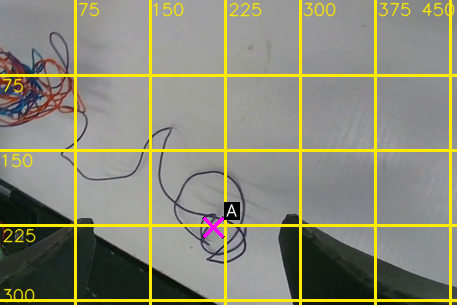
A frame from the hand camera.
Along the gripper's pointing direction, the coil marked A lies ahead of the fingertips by 9 centimeters.
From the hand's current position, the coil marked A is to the right.
